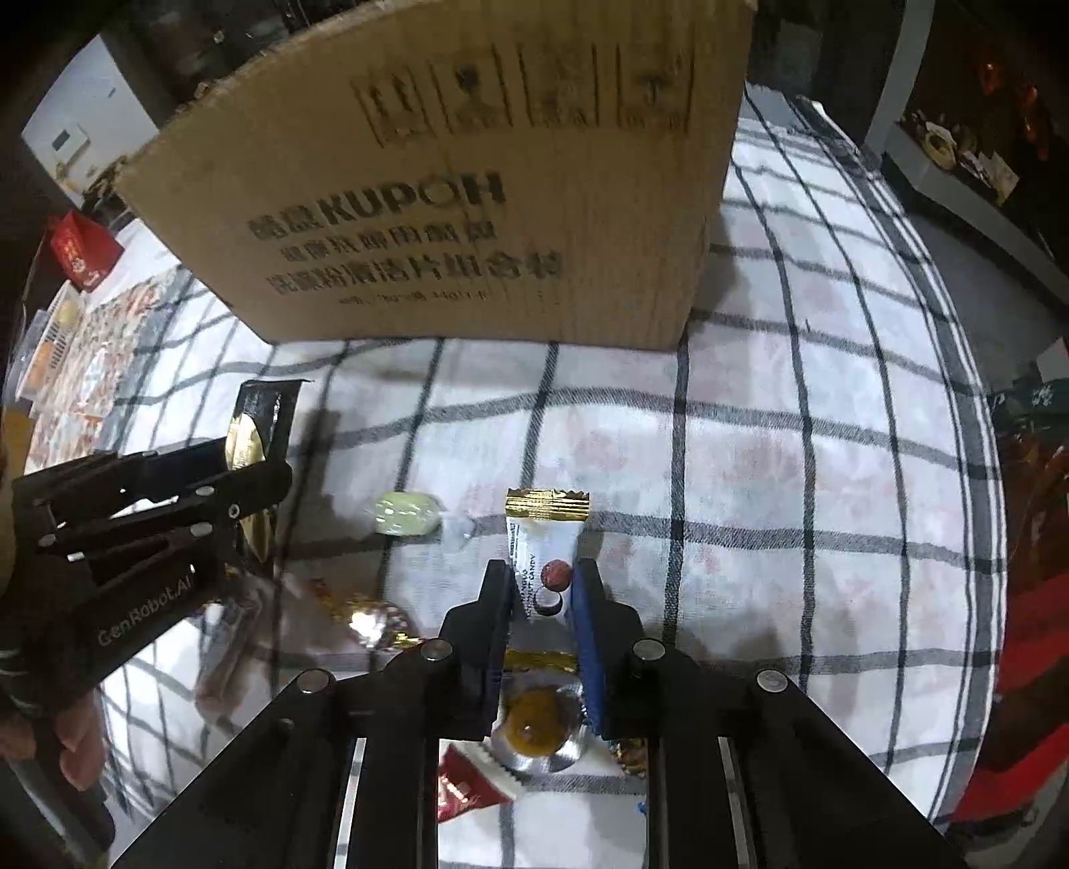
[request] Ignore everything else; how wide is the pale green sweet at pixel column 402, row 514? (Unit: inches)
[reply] approximately 0.7 inches
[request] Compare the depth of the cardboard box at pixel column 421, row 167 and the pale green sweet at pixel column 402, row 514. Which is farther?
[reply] the pale green sweet
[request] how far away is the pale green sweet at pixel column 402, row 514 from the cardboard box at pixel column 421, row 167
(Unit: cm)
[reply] approximately 12.6 centimetres
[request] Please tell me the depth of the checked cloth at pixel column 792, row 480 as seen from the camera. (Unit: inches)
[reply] approximately 6.0 inches
